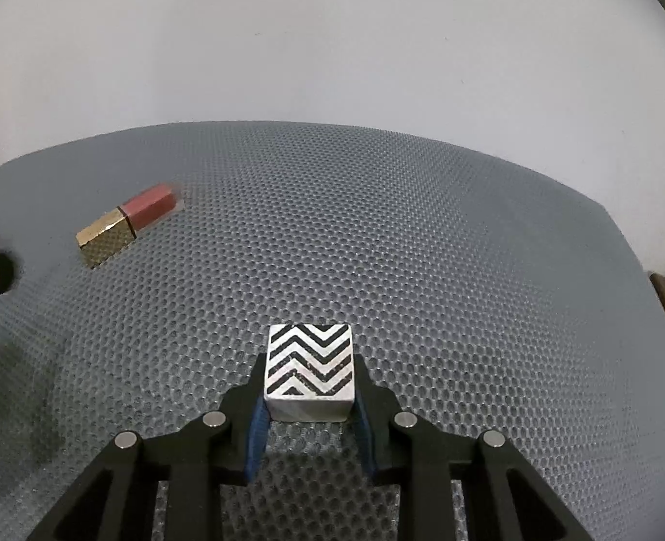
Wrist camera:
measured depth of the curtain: not in this picture
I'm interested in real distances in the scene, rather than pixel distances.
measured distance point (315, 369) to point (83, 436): 13.4 centimeters
